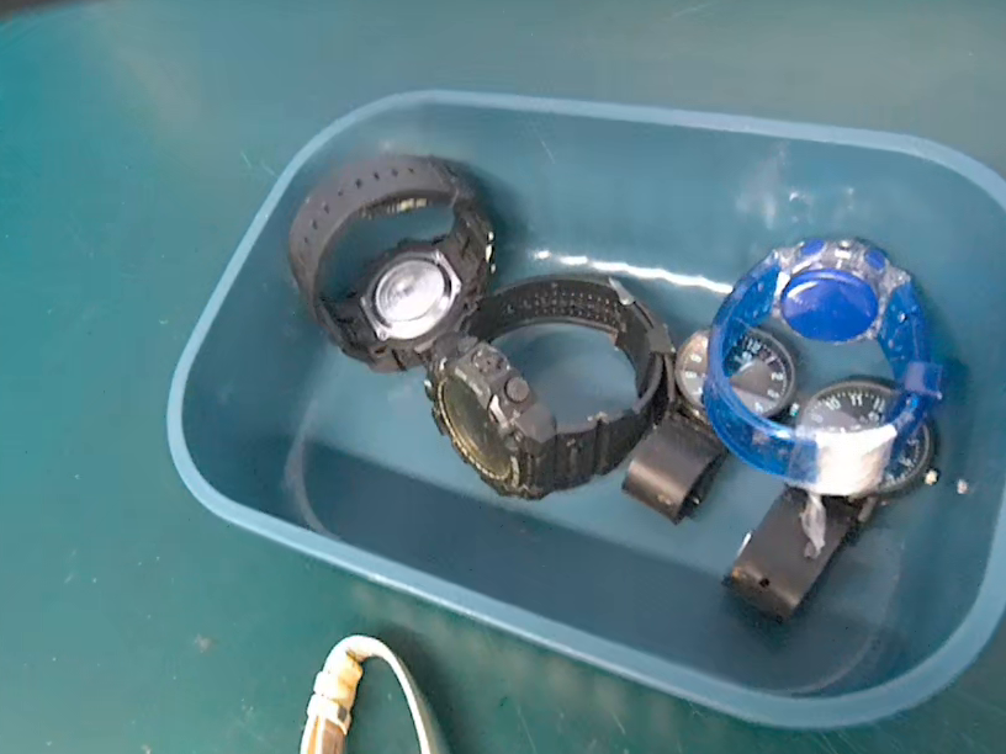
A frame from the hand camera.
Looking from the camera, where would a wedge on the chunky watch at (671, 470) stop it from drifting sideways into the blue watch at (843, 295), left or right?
Right.
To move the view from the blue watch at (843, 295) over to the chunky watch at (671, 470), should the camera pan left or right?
Left.
